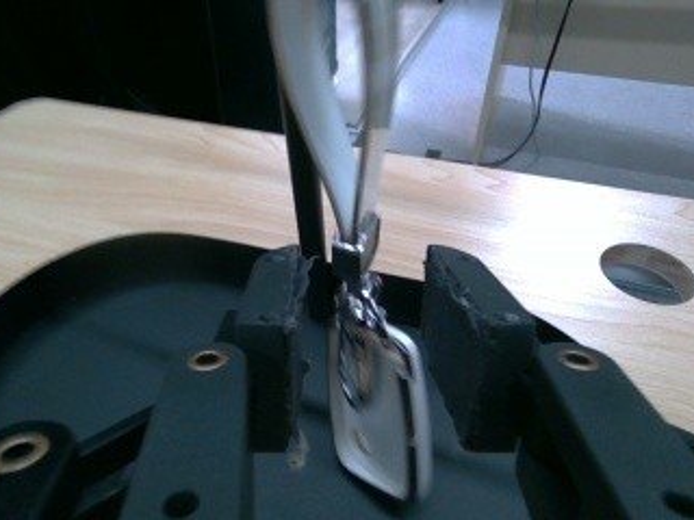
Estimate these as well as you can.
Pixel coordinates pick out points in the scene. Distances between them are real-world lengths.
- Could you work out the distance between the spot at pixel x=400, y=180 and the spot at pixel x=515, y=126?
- 149.6 cm.
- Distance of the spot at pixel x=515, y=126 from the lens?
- 167.6 cm.
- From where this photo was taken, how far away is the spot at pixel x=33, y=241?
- 30.0 cm.
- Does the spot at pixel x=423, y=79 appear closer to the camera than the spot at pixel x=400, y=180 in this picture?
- No.
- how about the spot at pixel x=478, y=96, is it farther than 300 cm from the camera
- No.
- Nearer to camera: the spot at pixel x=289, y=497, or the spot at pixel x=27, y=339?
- The spot at pixel x=289, y=497.
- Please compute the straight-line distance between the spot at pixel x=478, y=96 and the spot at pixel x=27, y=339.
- 195.5 cm.
